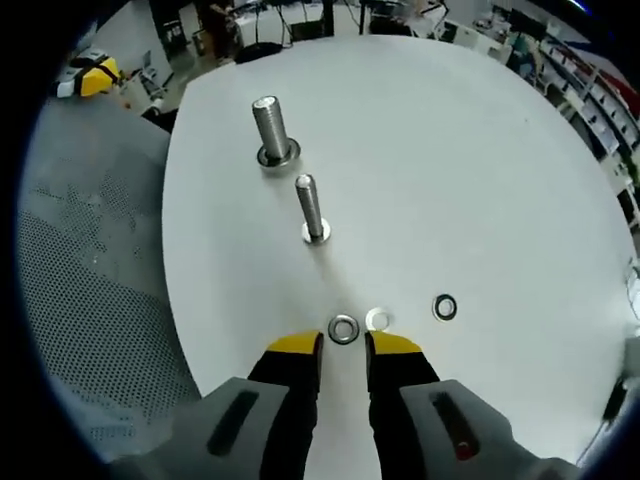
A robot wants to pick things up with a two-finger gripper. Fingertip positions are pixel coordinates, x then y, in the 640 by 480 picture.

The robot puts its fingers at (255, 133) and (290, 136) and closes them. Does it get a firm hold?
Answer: Yes

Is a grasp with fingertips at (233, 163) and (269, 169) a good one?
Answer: No

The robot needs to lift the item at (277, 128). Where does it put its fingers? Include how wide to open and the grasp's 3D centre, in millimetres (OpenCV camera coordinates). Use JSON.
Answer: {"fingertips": [[247, 143], [299, 126]], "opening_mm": 42, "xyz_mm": [-46, -79, 141]}

